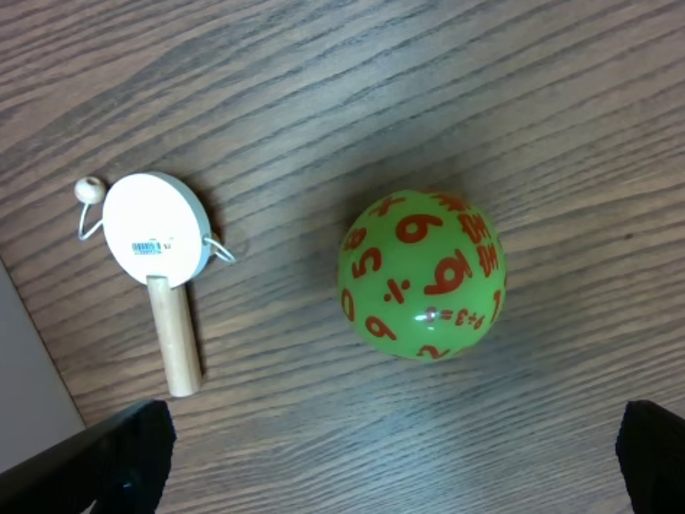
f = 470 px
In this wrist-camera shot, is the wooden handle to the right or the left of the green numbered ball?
left
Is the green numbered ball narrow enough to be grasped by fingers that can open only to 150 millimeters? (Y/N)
Y
